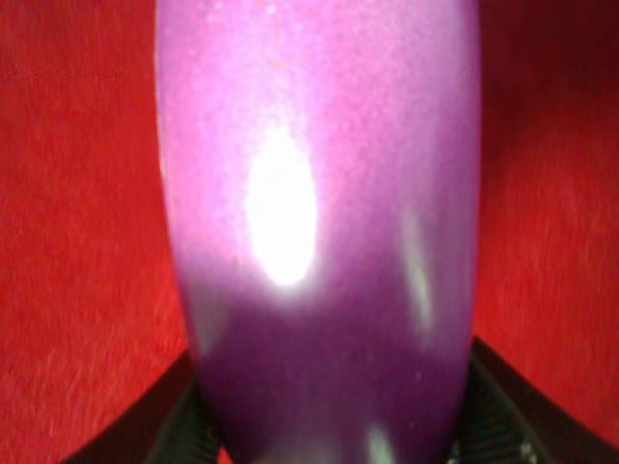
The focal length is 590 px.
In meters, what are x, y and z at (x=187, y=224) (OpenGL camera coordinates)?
(-0.016, 0.001, -0.079)

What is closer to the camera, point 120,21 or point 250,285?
point 250,285

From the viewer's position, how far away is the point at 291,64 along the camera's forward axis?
7.0cm

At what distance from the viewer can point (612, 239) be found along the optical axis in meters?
0.241

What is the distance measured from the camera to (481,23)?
0.726 ft

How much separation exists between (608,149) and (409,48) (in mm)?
190

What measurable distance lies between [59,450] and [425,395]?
0.249m

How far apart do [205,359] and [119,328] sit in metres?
0.185

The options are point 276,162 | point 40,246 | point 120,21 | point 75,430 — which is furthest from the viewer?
point 75,430

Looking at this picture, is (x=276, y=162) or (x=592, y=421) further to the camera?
(x=592, y=421)

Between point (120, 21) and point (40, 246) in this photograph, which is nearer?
point (120, 21)

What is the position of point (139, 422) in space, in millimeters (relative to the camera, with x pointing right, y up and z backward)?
(-22, -25, -78)

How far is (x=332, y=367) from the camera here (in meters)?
0.077

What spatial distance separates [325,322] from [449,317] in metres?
0.019

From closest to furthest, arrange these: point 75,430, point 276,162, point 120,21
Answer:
point 276,162 → point 120,21 → point 75,430

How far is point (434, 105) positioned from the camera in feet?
0.242

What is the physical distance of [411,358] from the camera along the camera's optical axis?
8.0 cm

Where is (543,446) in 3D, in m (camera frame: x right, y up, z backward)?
(0.028, -0.026, -0.071)

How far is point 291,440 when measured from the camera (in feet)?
0.268

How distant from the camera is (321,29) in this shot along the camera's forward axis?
6.9cm

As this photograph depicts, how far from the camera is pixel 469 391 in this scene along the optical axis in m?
0.096

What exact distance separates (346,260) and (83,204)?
0.629ft
